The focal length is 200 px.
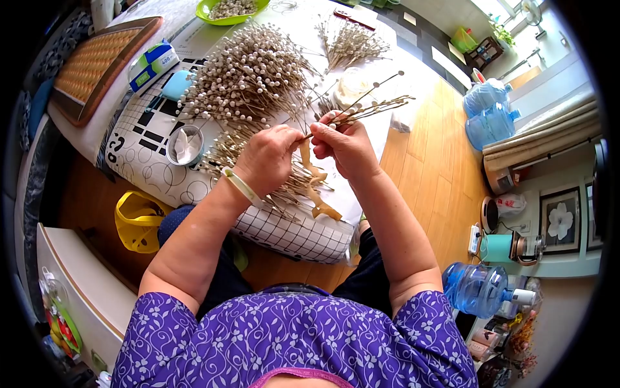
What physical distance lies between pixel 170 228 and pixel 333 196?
30.8 cm

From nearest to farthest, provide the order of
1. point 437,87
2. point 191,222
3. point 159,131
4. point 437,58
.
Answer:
point 191,222
point 159,131
point 437,87
point 437,58

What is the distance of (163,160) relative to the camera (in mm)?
335

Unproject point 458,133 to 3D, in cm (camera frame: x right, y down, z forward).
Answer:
(108.2, -40.9, 105.3)

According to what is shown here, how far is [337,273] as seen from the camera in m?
0.749

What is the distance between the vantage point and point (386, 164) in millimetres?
885

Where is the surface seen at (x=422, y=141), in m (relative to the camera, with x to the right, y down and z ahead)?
(0.653, -0.281, 0.952)

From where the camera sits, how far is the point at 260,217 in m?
0.358

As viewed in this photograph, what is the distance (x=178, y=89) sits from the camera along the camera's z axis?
1.115ft

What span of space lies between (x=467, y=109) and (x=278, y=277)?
1724mm

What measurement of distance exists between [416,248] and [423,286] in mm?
62

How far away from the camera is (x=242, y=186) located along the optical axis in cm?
24.2

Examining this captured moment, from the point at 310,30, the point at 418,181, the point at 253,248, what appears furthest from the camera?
the point at 418,181

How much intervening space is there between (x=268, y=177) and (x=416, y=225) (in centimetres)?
22.9

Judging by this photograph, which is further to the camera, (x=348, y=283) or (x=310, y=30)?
(x=310, y=30)

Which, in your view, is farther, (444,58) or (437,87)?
(444,58)

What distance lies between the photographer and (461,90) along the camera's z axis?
121.8 centimetres

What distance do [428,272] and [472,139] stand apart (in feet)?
4.605

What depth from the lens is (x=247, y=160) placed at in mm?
251

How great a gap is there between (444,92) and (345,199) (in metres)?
1.394

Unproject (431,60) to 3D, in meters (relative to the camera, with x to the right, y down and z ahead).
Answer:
(1.108, -1.161, 1.206)

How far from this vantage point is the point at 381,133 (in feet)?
1.454

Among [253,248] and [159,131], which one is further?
[253,248]
